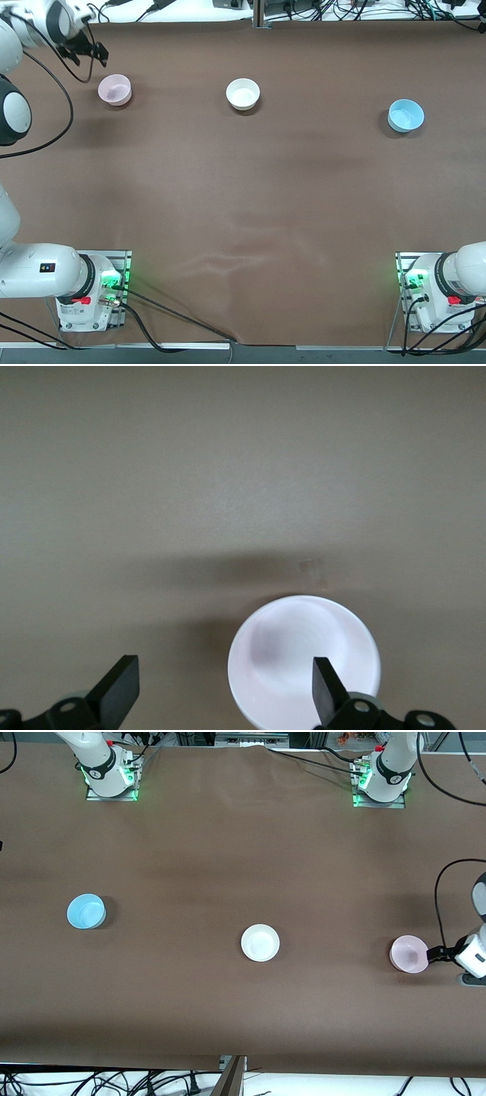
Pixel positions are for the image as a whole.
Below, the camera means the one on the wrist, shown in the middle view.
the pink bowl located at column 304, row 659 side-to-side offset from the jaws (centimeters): 6.5 right
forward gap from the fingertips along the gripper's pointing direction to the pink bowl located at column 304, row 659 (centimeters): 10.4
